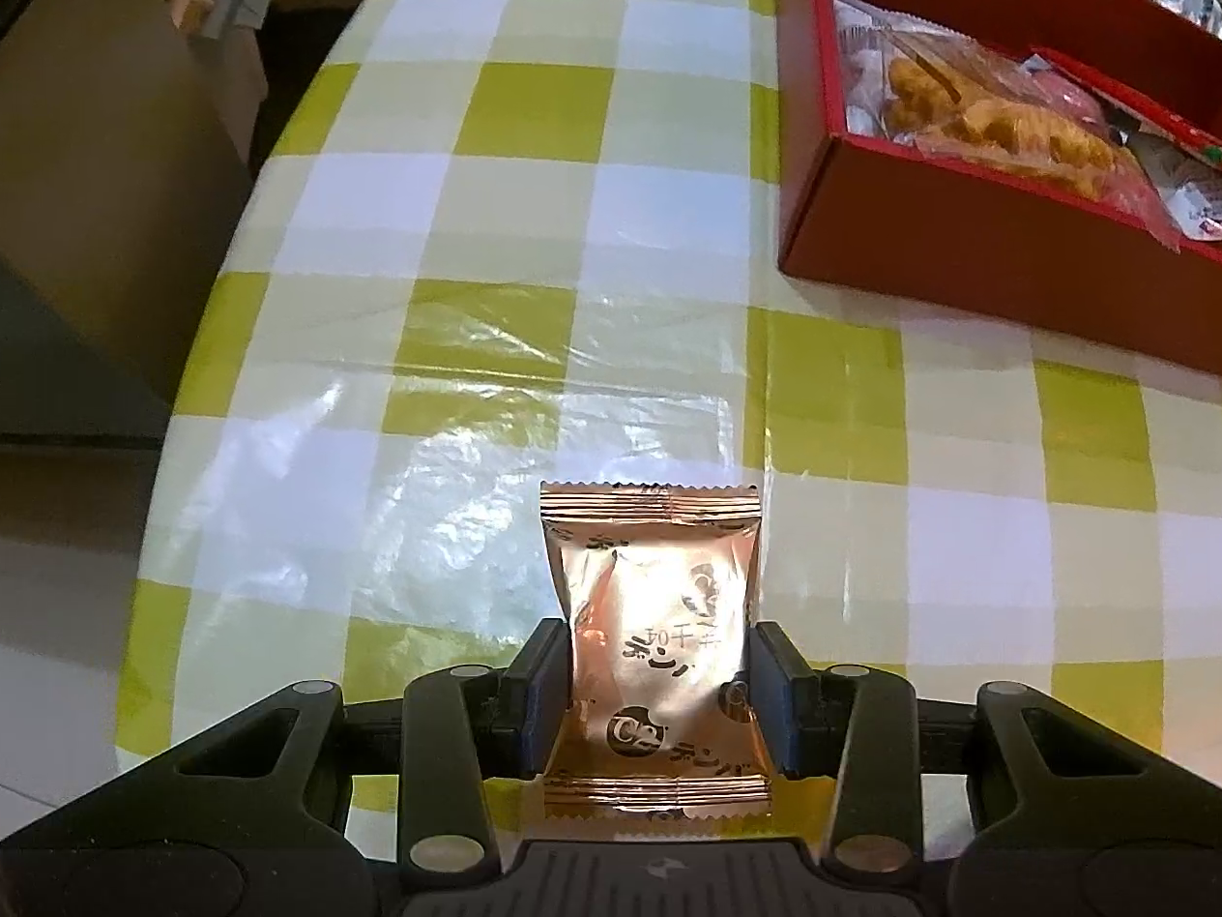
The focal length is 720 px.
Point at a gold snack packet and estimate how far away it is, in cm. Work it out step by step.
Location: (653, 564)
Opposite edges: (653, 485), (657, 815)
Span in the image = √((657 − 653)² + (815 − 485)²) = 330 px
Real span ≈ 7.1 cm
Depth = focal length × real span ÷ span in the image = 720 × 7.1 ÷ 330 = 15.5 cm
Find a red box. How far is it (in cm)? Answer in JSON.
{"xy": [872, 215], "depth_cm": 20.4}
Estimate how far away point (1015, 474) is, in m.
0.230
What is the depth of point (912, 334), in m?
0.241
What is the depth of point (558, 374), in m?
0.223
